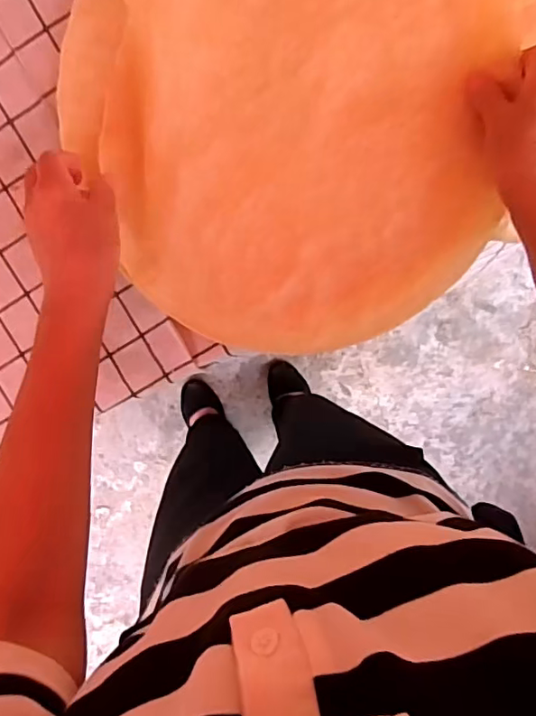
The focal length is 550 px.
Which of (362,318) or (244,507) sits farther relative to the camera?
(362,318)

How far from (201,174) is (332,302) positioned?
15.2cm

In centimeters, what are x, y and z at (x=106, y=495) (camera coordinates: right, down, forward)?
(-39.3, 33.5, 130.1)

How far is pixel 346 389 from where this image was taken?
1.242 metres

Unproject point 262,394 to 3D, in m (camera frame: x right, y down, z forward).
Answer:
(-0.016, 0.084, 1.234)

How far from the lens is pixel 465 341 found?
4.034 feet

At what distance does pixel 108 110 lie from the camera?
1.491 ft

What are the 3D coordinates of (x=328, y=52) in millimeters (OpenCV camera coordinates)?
(46, -240, 448)

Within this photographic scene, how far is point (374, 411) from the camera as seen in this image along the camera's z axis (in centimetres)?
125.3

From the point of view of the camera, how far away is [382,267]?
0.475 metres

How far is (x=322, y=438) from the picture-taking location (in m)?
0.849

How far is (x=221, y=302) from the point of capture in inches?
18.55

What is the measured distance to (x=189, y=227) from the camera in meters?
0.457

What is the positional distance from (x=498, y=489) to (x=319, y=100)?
41.82 inches

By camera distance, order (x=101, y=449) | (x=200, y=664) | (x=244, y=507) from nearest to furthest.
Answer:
(x=200, y=664), (x=244, y=507), (x=101, y=449)

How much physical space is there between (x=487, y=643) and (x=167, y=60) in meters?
0.432

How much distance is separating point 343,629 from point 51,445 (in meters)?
0.207

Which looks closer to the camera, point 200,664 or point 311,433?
point 200,664

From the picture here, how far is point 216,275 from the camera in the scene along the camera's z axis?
46.8cm

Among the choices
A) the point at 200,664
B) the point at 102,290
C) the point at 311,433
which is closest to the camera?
the point at 200,664

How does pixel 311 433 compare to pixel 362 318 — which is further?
pixel 311 433

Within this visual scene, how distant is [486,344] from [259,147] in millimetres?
908

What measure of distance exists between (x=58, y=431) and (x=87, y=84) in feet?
0.949
